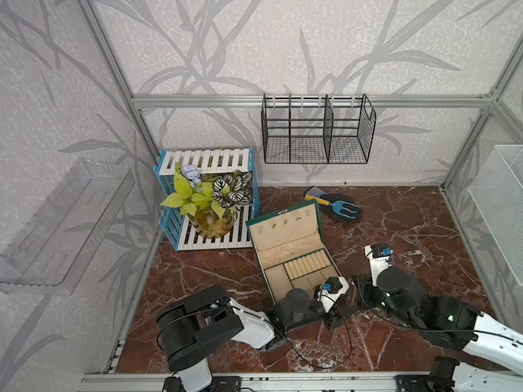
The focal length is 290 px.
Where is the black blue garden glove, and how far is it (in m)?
(313, 191), 1.198 m
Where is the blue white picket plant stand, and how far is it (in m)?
(209, 198), 0.851 m
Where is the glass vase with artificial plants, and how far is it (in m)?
(210, 202), 0.849 m
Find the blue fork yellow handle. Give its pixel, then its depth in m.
(338, 207), 1.120 m
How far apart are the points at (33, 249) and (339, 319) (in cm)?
70.7
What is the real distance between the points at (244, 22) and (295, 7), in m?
0.15
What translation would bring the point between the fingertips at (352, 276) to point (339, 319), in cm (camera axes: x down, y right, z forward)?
10.1, -3.5, -2.2
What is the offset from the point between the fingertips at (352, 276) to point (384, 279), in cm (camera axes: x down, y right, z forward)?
-3.9, 2.3, -18.9
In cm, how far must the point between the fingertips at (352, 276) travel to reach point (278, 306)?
20.9
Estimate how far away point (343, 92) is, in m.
0.97
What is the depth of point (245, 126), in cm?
105.9
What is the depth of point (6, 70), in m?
0.57
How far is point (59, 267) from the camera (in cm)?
62.4
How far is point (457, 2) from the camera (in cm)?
77.6
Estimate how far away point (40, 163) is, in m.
0.65
